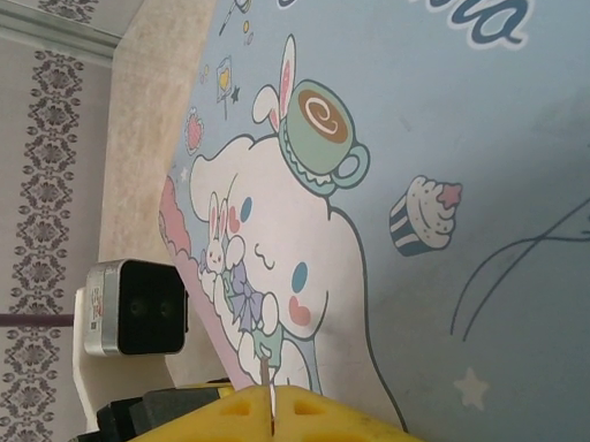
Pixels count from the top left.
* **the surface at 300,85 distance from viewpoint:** 11.8 centimeters
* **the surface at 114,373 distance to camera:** 18.6 centimeters
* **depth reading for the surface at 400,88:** 9.0 centimeters
